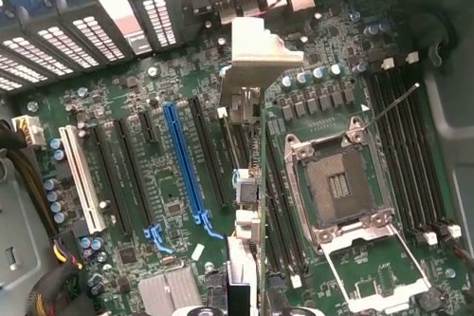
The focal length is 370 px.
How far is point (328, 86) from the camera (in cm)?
30.3
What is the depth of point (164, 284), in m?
0.301
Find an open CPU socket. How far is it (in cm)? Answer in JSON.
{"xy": [337, 183], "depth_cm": 30.7}
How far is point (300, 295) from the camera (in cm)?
31.2
